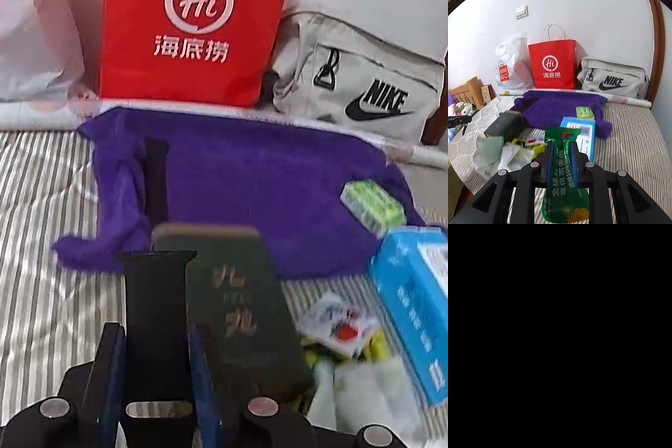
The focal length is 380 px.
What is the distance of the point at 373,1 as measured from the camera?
1.857ft

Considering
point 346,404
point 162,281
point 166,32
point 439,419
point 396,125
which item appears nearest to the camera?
point 162,281

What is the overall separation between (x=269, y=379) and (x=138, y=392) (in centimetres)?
10.3

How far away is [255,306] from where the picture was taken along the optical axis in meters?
0.218

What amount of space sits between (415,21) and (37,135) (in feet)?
2.323

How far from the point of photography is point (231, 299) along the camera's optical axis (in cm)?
21.7

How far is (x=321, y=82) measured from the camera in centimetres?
51.3

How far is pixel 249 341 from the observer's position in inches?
7.83

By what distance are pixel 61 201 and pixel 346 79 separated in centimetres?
42.6

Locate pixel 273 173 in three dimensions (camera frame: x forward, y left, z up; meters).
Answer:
(0.438, -0.058, 0.058)

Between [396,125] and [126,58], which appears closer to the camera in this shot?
[126,58]

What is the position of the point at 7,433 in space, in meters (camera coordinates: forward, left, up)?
(0.057, 0.040, -0.041)

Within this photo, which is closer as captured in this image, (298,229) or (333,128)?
(298,229)

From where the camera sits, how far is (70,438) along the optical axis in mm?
64

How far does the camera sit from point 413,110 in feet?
1.855

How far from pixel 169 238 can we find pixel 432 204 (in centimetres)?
45.8

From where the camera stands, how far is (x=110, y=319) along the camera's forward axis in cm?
25.2

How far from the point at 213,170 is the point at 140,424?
338mm

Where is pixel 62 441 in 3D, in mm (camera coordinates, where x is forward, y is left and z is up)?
(63, 31, -44)

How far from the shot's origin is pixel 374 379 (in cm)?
22.9

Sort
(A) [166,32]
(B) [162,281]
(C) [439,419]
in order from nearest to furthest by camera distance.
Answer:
(B) [162,281]
(C) [439,419]
(A) [166,32]

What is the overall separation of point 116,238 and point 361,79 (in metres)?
0.442
